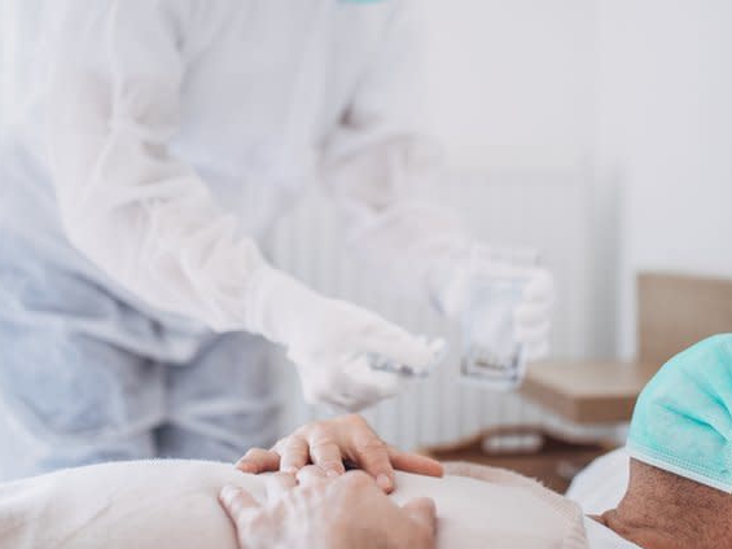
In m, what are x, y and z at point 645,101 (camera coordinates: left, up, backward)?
(-0.71, 0.44, -2.09)

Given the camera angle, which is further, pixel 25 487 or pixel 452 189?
pixel 452 189

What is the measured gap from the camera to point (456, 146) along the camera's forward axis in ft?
7.99

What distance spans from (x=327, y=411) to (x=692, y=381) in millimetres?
1362

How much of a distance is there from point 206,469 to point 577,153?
6.07ft

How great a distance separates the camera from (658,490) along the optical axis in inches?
39.0

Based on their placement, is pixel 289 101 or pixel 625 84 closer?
pixel 289 101

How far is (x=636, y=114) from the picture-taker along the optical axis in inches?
85.4

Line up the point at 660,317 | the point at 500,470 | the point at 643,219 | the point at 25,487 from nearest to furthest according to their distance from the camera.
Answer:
the point at 25,487
the point at 500,470
the point at 660,317
the point at 643,219

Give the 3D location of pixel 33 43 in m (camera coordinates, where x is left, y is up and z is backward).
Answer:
(0.52, 0.36, -1.30)

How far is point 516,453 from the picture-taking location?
2398mm

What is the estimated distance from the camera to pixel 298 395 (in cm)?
226

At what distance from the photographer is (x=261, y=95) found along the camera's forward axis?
1.37m

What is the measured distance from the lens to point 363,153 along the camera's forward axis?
5.31ft

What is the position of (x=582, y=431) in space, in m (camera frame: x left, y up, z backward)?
(-0.64, -0.46, -2.47)

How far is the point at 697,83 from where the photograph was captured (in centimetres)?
177

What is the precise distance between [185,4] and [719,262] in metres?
1.16

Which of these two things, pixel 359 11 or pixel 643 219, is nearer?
pixel 359 11

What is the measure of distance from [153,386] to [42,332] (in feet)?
0.73

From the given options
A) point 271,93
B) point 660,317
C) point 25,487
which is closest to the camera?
point 25,487

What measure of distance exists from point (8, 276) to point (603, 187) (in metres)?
1.70

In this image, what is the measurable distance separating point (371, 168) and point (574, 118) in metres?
1.06

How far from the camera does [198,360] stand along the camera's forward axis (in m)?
1.53
